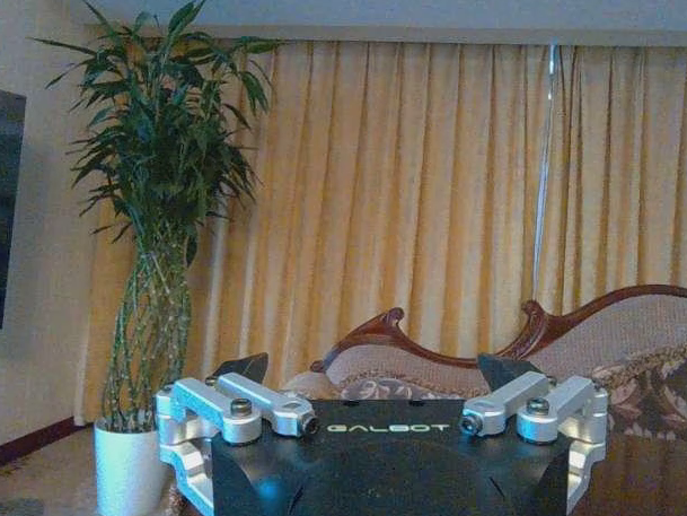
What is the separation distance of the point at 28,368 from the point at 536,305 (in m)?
2.44

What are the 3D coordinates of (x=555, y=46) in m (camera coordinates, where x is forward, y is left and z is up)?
(2.363, -1.149, 1.142)

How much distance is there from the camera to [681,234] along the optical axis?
223.8 centimetres

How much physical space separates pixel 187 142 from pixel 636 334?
75.89 inches

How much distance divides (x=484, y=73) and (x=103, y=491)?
2.66 metres

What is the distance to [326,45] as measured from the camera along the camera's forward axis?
8.274ft

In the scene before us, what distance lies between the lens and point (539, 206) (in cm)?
230.6

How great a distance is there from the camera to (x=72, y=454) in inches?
88.55

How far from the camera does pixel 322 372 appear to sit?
6.102 ft

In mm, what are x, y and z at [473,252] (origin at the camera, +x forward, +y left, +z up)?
(2349, -692, 30)

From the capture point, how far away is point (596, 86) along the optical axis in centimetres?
233.7

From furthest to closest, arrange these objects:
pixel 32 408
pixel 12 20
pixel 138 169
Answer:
pixel 32 408 > pixel 12 20 > pixel 138 169

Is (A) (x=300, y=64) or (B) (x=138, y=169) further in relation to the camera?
(A) (x=300, y=64)

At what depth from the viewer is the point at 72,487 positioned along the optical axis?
195.4 cm

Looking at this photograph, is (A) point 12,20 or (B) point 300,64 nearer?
(A) point 12,20

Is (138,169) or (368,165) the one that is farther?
(368,165)

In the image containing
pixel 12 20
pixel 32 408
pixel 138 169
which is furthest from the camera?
pixel 32 408

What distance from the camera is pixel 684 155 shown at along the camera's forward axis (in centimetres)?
225.7

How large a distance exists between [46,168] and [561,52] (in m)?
2.76

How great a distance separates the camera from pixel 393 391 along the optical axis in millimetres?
1578

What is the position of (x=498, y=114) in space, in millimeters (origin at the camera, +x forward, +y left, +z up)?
(2377, -837, 775)

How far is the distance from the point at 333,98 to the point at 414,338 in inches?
55.13

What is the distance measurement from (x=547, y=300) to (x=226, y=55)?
1922mm
